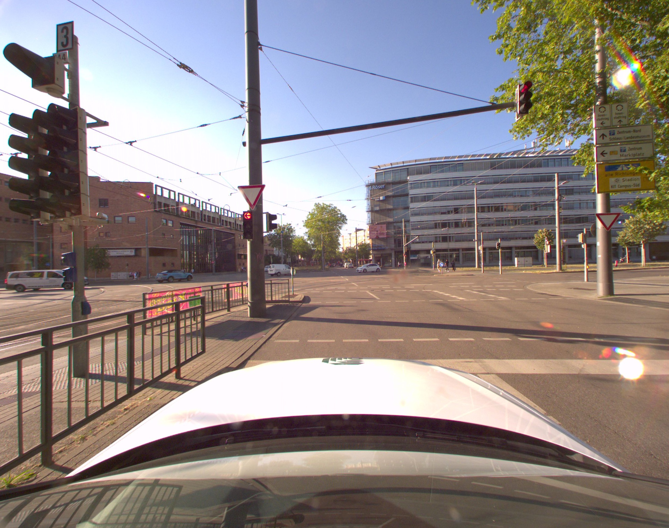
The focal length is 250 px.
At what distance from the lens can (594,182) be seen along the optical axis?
10205 mm

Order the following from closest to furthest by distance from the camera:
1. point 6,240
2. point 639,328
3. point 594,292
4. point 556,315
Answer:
point 639,328, point 556,315, point 594,292, point 6,240

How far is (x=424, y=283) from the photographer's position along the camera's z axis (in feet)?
58.4

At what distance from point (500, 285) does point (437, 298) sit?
8.02m

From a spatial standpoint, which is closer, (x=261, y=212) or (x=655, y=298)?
(x=261, y=212)

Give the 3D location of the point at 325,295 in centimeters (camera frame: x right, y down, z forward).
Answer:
(-66, 161, 1246)

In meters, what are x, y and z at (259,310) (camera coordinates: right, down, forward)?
(-2.40, 1.42, 7.57)

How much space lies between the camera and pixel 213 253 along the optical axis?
200 feet

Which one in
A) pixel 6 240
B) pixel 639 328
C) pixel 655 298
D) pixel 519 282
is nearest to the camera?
pixel 639 328

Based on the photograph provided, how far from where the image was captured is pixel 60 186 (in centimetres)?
326

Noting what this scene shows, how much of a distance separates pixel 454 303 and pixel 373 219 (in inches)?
2239

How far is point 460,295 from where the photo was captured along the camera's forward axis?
1169cm

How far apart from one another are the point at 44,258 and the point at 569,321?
71712 millimetres

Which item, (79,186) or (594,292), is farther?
(594,292)

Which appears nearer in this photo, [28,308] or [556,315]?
[556,315]

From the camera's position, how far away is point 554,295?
11.3 m

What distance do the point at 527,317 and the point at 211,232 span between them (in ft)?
215

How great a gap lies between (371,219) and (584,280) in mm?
49912

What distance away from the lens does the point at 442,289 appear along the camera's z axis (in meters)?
14.1

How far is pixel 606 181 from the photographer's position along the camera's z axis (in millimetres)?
10051

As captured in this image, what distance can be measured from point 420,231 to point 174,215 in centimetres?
5875

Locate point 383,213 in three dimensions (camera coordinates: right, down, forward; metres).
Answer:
(11.21, -12.41, 63.55)

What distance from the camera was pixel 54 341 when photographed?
5776 millimetres
